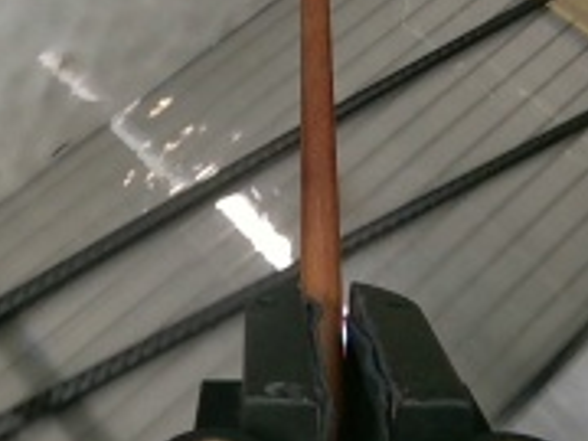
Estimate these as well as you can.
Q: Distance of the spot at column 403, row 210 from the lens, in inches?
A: Around 8.7 inches.
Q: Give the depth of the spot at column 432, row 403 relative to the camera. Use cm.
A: The depth is 7.3 centimeters.
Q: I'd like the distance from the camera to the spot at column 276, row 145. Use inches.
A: It's about 9.1 inches away.
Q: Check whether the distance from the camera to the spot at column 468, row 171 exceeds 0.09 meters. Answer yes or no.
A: yes
